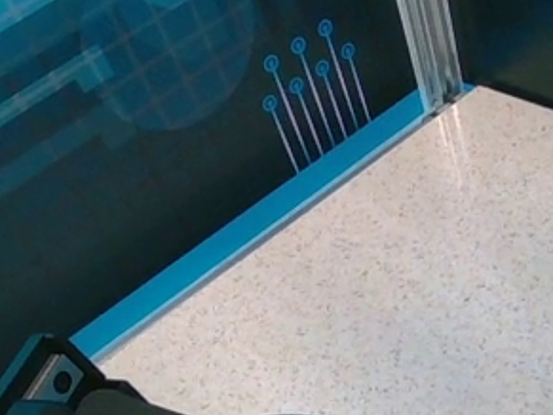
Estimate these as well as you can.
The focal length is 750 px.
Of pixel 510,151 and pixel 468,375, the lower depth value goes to pixel 468,375.
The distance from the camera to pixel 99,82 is 70.3 centimeters.
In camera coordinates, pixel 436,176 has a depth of 77.5 centimeters.
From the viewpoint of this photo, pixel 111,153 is 73.5 centimeters away.
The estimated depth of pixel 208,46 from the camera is 75.0 centimeters.
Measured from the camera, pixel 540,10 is 74.6 centimeters away.
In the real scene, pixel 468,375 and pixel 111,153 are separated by 39.6 centimeters, point to point.
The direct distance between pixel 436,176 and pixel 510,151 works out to 7.8 centimeters.
